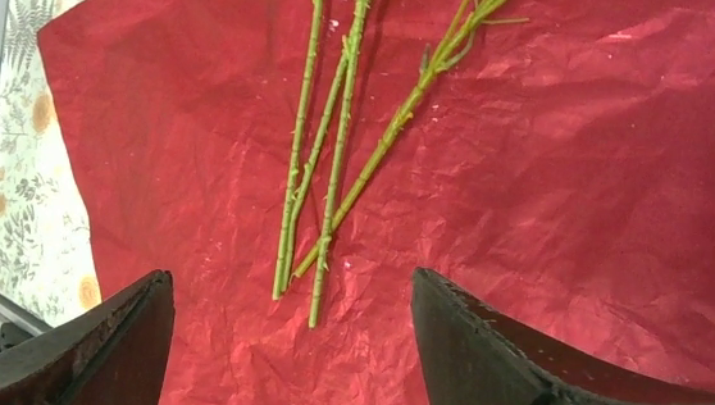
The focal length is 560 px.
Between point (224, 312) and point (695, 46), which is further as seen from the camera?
point (224, 312)

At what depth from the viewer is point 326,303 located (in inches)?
14.67

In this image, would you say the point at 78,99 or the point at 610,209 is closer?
the point at 610,209

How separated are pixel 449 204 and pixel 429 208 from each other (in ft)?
0.039

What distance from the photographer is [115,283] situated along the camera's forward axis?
1.625ft

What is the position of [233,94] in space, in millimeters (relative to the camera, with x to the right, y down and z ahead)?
(-97, -84, 425)

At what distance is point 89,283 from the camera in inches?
20.72

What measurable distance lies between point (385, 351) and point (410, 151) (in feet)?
0.409

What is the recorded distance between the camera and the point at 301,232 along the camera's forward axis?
0.386 m

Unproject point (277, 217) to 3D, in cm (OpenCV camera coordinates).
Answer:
(-5.9, 1.1, 40.0)

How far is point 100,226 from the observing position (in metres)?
0.507

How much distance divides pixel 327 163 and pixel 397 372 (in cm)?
14.2

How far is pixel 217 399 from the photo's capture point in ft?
1.383

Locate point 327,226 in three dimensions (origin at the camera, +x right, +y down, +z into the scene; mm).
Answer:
(-20, 15, 358)

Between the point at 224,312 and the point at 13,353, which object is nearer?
the point at 13,353

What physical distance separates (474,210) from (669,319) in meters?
0.105

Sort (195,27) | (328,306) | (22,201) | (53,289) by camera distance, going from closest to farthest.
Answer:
(328,306) < (195,27) < (53,289) < (22,201)

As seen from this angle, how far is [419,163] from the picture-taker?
33.9 cm

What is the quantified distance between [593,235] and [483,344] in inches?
8.62

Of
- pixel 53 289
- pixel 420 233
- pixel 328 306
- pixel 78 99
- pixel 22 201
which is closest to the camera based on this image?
pixel 420 233

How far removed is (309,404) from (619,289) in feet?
0.681

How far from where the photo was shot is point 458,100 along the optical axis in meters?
0.330

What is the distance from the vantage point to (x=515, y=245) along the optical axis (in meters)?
0.310
